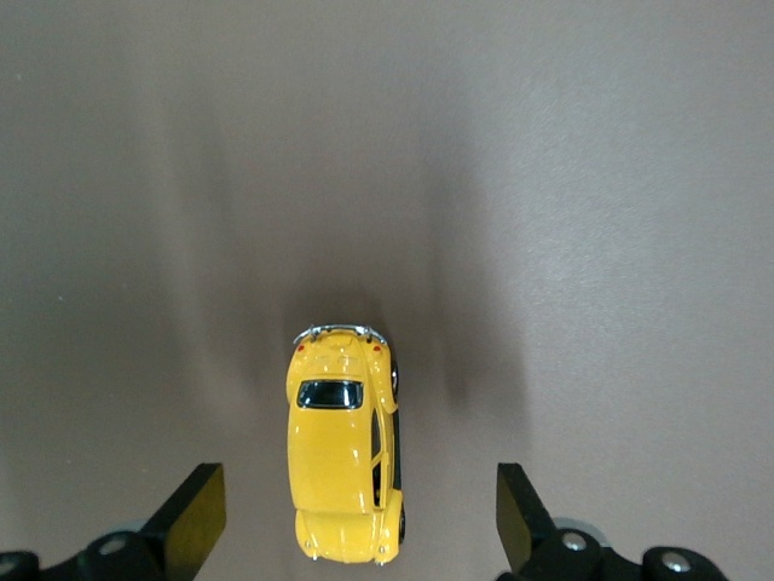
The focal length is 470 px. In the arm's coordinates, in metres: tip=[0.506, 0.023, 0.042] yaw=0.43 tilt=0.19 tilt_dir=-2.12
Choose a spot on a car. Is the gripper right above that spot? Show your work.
Car: at (341, 449)
Where the gripper would land: (371, 447)
Gap right in the picture ~ -0.011 m
Gap up in the picture ~ 0.000 m
Picture right, in the arm's axes = (cos(yaw), sin(yaw)) = (cos(0.43), sin(0.43)) = (0.909, 0.417)
Picture up, in the arm's axes = (-sin(yaw), cos(yaw)) = (-0.417, 0.909)
Move = gap right * picture right + gap up * picture up = -0.011 * (0.909, 0.417) + 0.000 * (-0.417, 0.909) = (-0.010, -0.005) m
Target = tip + move = (0.506, 0.023) + (-0.010, -0.005) = (0.496, 0.018) m
Length of the move = sqrt((-0.010)**2 + (-0.005)**2) = 0.011 m
Lined up (within 0.02 m)? 0.011 < 0.02, so yes
